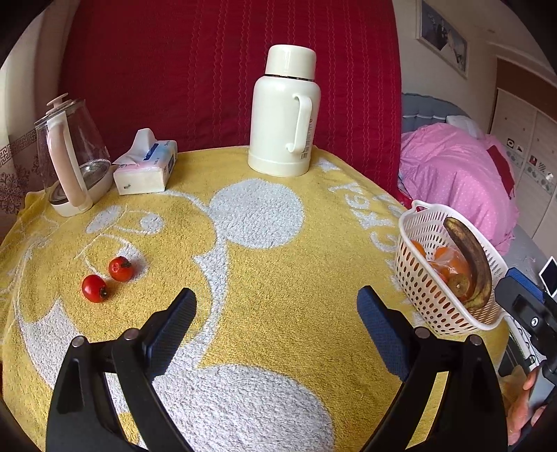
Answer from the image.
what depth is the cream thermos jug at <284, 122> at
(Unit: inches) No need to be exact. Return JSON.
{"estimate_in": 13}
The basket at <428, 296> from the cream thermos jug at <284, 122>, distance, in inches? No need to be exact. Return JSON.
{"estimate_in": 13}
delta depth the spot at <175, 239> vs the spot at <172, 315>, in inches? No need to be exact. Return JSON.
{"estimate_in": 6}
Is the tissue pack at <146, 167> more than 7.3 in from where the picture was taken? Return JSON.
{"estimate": true}
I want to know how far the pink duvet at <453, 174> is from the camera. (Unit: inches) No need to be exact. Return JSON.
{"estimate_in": 31}
